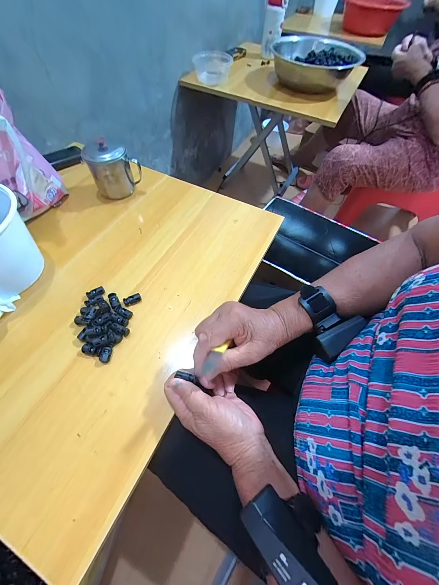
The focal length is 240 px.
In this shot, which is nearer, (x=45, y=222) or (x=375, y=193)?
(x=45, y=222)

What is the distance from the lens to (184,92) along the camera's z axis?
2.869ft

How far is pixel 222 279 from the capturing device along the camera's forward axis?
414mm

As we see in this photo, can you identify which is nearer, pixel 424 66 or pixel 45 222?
pixel 45 222

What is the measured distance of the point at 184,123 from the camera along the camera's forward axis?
0.948 meters

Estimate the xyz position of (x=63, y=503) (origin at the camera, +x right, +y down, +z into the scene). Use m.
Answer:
(-0.168, 0.227, 0.251)

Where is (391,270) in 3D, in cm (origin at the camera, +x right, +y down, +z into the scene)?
(20.4, -2.6, 28.0)

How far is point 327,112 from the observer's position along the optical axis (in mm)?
893

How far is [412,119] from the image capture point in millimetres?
822

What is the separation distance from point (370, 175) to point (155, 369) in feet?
3.173

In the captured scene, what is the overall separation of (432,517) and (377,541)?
0.052m

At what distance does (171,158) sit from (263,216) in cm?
68.1

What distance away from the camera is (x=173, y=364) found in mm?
331

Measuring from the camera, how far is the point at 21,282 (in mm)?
370

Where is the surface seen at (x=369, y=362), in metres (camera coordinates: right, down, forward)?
(0.150, 0.070, 0.235)

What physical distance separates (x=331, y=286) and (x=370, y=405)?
0.148m

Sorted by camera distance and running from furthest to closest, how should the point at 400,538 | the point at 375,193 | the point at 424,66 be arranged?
the point at 375,193, the point at 424,66, the point at 400,538

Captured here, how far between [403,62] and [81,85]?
3.167ft

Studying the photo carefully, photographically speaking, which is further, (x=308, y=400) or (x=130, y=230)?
(x=130, y=230)

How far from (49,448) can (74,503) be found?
0.066 m

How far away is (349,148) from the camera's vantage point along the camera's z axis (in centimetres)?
77.3

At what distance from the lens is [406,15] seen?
4.746 feet

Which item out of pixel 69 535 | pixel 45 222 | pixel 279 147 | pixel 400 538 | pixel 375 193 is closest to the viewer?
pixel 400 538
